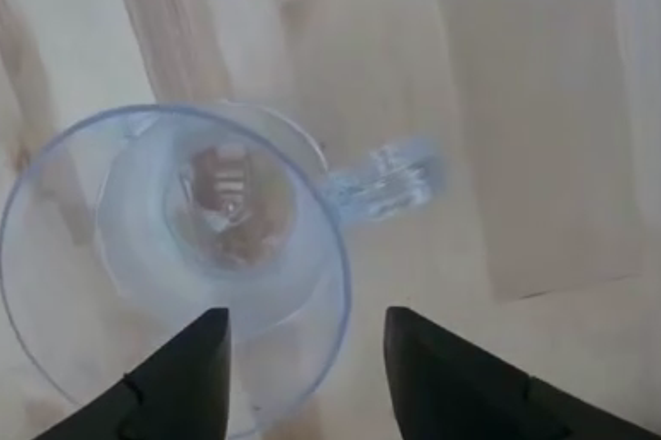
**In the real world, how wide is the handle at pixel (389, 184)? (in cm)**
2.2 centimeters.

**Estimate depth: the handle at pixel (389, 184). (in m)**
0.185 meters.

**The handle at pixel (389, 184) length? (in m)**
0.039 meters.

